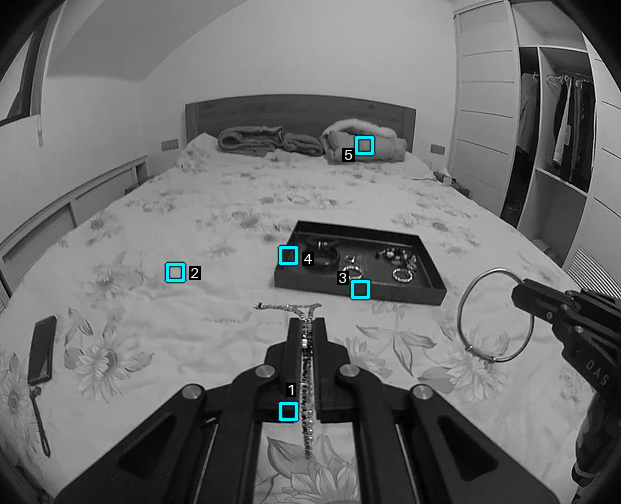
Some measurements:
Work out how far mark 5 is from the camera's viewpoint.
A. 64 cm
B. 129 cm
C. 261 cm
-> B. 129 cm
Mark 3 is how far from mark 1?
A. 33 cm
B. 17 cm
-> A. 33 cm
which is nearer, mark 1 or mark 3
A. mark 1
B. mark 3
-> A. mark 1
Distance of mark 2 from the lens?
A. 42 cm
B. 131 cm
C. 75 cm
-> A. 42 cm
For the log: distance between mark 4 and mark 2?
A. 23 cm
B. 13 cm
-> A. 23 cm
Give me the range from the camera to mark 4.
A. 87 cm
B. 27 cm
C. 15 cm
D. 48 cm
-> D. 48 cm
